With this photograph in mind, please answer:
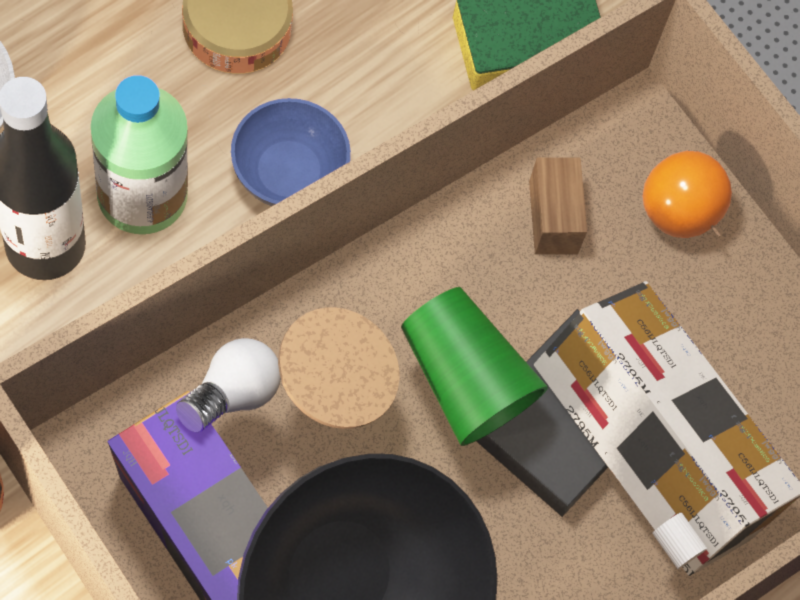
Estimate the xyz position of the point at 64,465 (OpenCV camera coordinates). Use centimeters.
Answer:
(-23.9, 11.8, 153.9)

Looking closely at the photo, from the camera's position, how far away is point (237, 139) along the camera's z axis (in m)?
1.620

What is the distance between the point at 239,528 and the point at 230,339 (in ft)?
0.638

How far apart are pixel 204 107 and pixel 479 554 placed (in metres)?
0.444

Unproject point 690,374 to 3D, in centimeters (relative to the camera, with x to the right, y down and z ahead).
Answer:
(20.5, 5.2, 152.3)

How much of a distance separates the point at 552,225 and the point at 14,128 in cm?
41.6

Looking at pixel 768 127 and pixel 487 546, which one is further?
pixel 768 127

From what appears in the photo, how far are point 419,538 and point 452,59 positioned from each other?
0.431m

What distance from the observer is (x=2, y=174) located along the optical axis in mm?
1459

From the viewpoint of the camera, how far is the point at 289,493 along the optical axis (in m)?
1.356

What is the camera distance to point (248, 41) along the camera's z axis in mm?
1647

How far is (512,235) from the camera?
64.54 inches

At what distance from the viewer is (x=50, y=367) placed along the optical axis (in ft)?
4.812

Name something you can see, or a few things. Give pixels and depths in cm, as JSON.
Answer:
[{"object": "bottle", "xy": [140, 156], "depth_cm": 150.9}, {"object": "box", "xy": [190, 497], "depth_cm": 144.3}]

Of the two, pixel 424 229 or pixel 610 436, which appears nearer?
pixel 610 436

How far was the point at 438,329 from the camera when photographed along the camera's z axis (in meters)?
1.501

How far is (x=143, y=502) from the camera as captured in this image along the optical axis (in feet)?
4.830

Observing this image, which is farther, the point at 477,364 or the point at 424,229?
the point at 424,229
